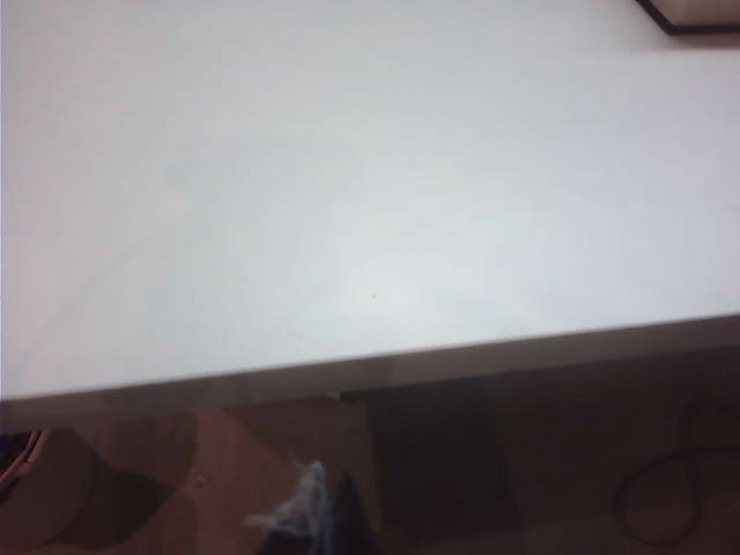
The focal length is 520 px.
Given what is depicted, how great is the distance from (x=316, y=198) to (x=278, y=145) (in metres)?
0.041

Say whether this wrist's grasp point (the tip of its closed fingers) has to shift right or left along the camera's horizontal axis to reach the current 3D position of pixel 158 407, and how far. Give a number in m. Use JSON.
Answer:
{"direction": "left", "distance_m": 0.066}

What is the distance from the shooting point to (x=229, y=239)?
21.0 cm

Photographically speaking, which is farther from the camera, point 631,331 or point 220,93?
point 220,93

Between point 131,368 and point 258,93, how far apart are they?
160 millimetres

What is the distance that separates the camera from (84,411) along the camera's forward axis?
0.577 feet

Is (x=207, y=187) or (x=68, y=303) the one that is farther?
(x=207, y=187)

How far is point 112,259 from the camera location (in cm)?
20.3

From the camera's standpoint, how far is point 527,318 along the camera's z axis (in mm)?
190

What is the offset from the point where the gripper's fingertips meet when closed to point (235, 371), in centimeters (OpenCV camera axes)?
(-3.9, -0.7, 8.0)

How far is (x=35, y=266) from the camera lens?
0.200m

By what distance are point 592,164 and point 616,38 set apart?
123 mm

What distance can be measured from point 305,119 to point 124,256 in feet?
0.357

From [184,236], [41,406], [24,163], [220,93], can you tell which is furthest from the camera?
[220,93]

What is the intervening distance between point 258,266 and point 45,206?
0.097 meters

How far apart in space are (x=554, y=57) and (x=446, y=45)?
0.061 m

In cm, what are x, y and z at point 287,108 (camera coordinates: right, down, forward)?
(-4.7, -8.6, 26.5)

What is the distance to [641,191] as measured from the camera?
23.4cm

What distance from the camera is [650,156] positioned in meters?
0.249

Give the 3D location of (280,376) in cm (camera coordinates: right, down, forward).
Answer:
(-3.4, 3.3, 17.9)

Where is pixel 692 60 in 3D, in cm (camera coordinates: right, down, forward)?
(17.9, -12.6, 30.2)

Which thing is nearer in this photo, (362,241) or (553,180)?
(362,241)

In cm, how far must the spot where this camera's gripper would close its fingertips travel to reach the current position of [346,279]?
11.1

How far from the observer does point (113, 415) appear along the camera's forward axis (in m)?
0.179

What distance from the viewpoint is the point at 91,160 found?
237 millimetres

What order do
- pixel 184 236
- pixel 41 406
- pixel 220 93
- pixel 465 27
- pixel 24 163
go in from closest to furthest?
1. pixel 41 406
2. pixel 184 236
3. pixel 24 163
4. pixel 220 93
5. pixel 465 27
